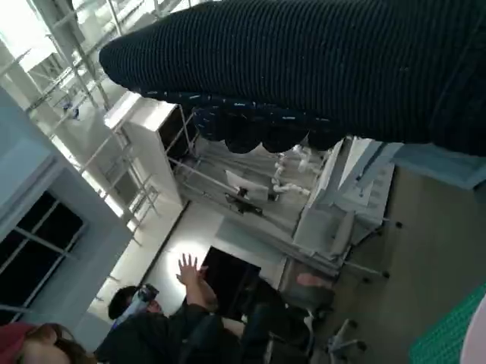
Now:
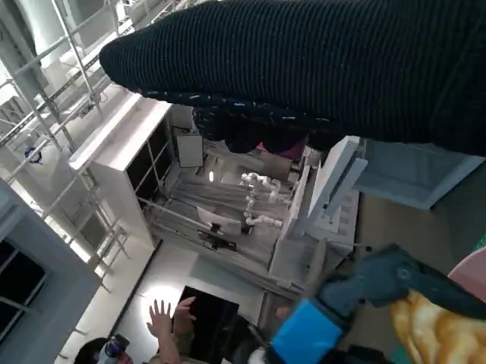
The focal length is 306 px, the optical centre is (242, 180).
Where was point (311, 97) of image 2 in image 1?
on the gripper
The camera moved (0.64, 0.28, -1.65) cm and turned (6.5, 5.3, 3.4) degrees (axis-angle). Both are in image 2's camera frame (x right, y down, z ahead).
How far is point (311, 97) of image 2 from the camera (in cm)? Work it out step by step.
Match in image 1: it moves with the camera, so can't triangulate
Depth by eye ≈ 7.0 cm
